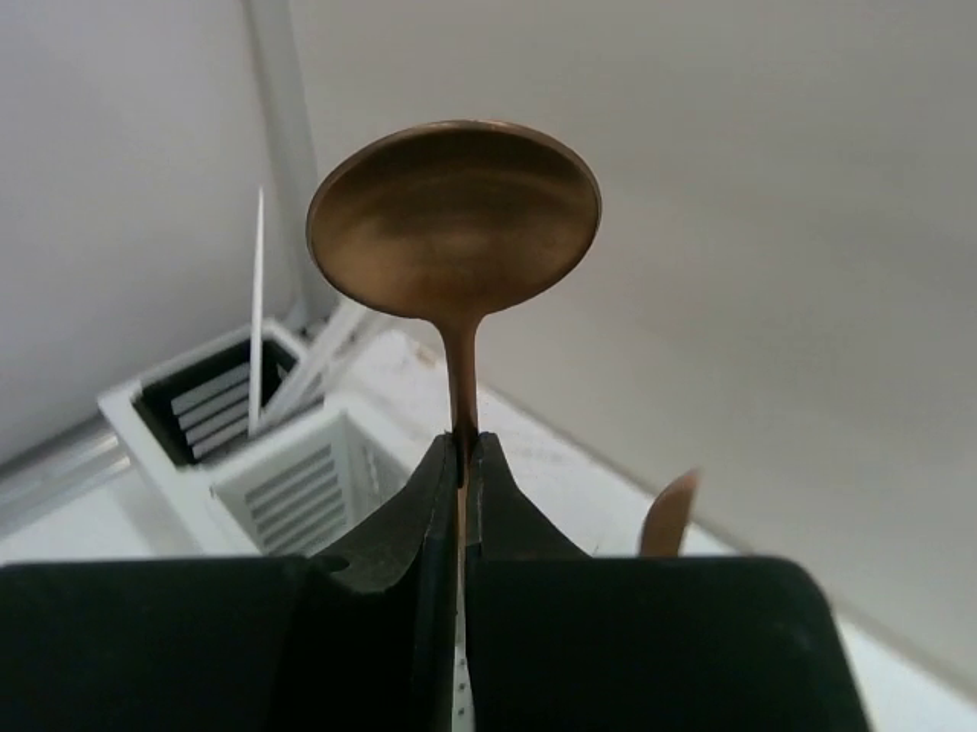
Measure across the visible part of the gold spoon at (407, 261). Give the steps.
Physical span ≈ 4.0 cm
Endpoints: (308, 210), (499, 309)
Span in pixels = √((499 - 308)² + (309 - 210)²) = 215 px
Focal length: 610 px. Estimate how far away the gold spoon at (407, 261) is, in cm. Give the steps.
Distance from the camera = focal length · physical span / span in pixels = 610 · 4.0 / 215 = 11.3 cm
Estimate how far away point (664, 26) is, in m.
0.280
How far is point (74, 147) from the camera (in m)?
0.452
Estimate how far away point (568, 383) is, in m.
0.456
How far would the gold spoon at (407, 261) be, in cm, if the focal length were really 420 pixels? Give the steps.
Distance from the camera = focal length · physical span / span in pixels = 420 · 4.0 / 215 = 7.8 cm
